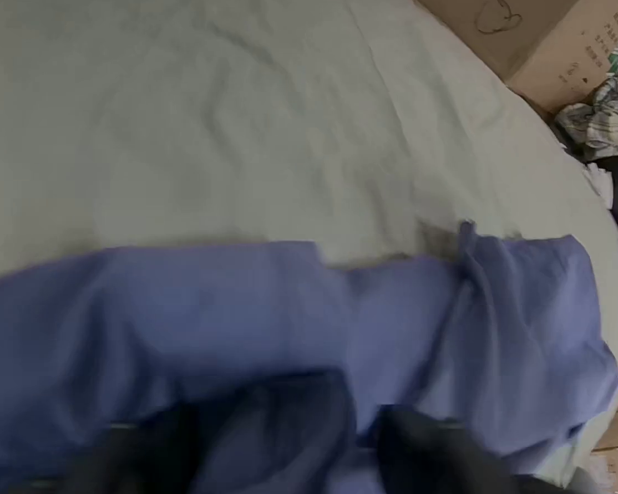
point (x=414, y=51) rearward offset from point (x=77, y=300) ... 273 millimeters
closer one (point (x=198, y=227), point (x=23, y=332)) ... Point (x=23, y=332)
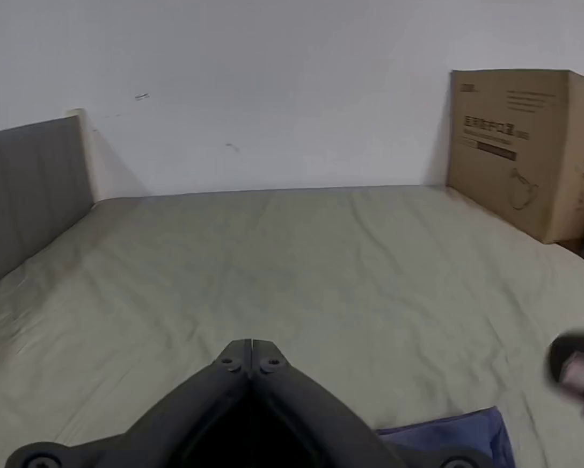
point (x=413, y=135) rearward offset from point (x=180, y=44) ... 263 millimeters
closer one (point (x=263, y=275), point (x=105, y=179)) ... Point (x=263, y=275)
